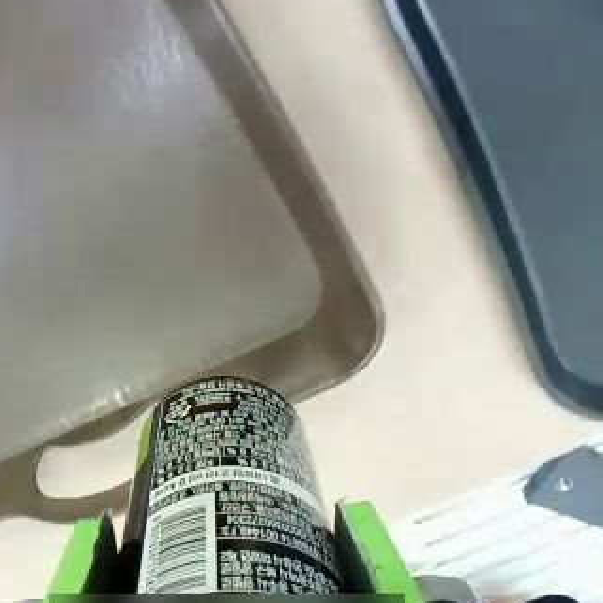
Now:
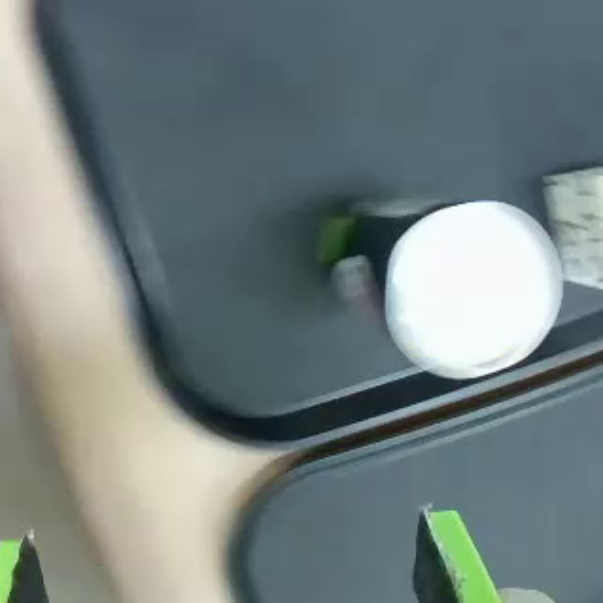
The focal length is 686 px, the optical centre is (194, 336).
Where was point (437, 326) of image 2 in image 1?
out of view
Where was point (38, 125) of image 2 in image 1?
out of view
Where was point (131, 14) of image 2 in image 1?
out of view
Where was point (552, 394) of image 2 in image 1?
out of view
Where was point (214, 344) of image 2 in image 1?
out of view
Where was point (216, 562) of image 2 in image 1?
[371, 2]
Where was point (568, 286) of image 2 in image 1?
out of view
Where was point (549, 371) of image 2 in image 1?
out of view
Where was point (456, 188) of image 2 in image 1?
out of view
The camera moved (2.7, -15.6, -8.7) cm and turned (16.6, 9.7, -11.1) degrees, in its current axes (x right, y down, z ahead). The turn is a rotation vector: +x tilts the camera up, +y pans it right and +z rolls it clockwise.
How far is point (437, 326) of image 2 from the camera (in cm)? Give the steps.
In image 1: out of view, so can't triangulate
Depth ≈ 19.2 cm
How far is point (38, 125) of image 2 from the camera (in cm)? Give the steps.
In image 1: out of view, so can't triangulate
Depth ≈ 29.1 cm
